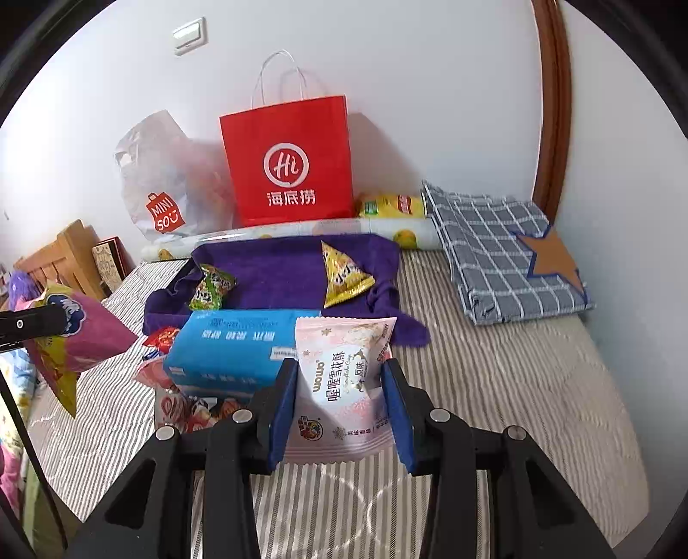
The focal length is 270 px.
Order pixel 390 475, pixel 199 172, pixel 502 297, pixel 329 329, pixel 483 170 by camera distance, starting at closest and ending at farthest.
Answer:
pixel 329 329 < pixel 390 475 < pixel 502 297 < pixel 199 172 < pixel 483 170

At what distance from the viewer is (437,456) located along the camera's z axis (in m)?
0.06

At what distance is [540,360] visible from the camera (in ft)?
0.82

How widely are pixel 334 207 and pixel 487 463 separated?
46.2 cm

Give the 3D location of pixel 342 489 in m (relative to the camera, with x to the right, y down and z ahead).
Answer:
(0.002, 0.156, 0.175)

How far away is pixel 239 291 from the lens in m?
0.39

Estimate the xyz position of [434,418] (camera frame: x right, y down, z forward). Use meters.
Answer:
(0.030, 0.039, 0.075)

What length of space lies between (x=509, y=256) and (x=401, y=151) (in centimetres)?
30.7

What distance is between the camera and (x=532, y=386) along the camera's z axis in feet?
0.74

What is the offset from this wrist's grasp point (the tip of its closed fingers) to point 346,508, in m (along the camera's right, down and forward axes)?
(0.004, 0.131, 0.033)

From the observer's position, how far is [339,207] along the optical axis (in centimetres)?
46.4

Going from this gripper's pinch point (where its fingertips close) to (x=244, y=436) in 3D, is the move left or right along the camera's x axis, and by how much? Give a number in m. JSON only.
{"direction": "left", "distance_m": 0.031}

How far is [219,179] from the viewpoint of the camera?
491mm

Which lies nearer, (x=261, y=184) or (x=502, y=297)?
(x=502, y=297)

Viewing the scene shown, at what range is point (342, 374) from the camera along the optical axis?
0.10m

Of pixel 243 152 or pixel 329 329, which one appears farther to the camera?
pixel 243 152

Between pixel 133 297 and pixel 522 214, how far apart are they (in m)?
0.79

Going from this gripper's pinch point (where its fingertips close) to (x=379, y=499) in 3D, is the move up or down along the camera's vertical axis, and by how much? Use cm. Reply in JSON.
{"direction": "down", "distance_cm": 12.5}

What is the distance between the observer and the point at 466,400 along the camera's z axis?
23.0 centimetres

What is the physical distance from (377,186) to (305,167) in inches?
7.40

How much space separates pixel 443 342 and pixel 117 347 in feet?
1.07

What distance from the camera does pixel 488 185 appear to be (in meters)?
0.50

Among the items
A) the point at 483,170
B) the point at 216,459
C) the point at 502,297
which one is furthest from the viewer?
the point at 483,170

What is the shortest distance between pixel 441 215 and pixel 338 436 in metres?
0.38

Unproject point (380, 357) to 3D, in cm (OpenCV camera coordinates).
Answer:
(1.8, 2.6, 11.4)

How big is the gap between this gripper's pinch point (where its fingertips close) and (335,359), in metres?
0.02

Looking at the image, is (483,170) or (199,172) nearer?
(199,172)
